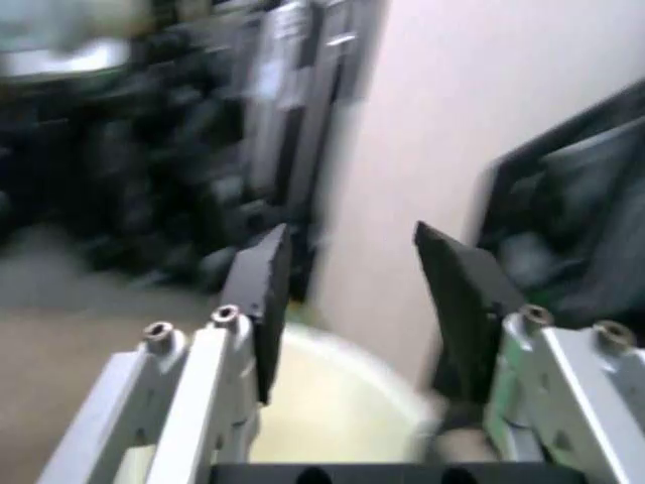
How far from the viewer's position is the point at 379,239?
0.692 metres

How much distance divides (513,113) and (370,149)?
1.115ft

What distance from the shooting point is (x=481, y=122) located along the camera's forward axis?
0.501 meters

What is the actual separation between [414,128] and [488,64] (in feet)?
0.515

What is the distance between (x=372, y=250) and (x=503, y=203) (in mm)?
337

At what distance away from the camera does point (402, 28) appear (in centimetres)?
69.7

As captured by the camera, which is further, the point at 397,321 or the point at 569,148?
the point at 397,321

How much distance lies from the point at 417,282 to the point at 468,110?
0.754 feet

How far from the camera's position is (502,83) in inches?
18.70

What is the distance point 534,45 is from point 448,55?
0.155m

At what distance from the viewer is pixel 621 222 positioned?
1.015 ft

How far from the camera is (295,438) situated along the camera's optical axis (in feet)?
1.182

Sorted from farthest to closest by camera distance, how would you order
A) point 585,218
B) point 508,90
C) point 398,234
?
point 398,234, point 508,90, point 585,218

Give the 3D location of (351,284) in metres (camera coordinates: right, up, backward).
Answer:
(0.074, -0.069, -0.768)

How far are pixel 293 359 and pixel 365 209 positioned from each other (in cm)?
44.7

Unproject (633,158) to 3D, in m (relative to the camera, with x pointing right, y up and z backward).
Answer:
(0.295, 0.061, -0.304)

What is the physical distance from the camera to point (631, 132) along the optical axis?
305mm

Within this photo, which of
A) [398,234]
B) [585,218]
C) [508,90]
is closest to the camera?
[585,218]

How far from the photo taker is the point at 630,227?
0.998 ft

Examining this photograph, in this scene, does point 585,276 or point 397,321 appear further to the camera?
point 397,321

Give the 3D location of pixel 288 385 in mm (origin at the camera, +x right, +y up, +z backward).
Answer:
(-34, -114, -356)

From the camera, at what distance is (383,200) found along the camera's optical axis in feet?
2.273

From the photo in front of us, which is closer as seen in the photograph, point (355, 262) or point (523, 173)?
point (523, 173)
